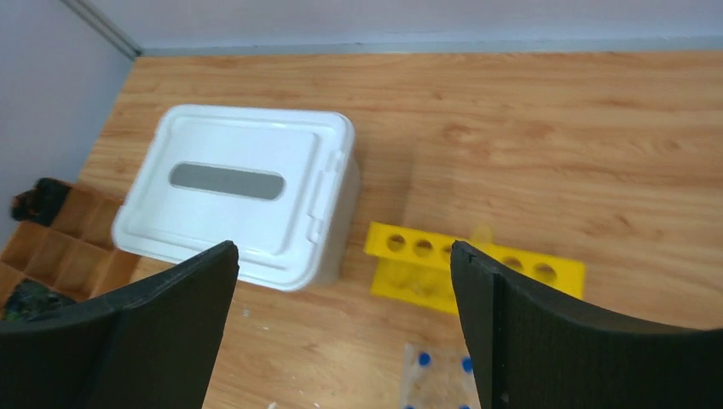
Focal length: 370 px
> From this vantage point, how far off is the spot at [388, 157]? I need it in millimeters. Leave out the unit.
567
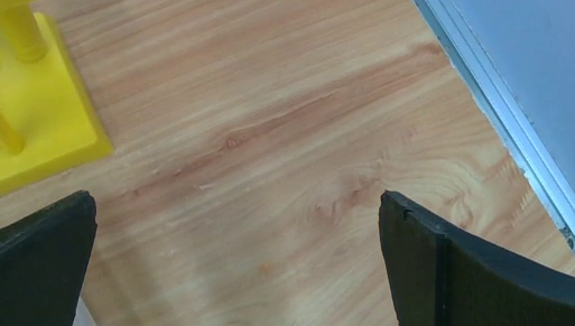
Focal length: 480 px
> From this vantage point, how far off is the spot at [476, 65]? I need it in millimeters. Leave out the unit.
332
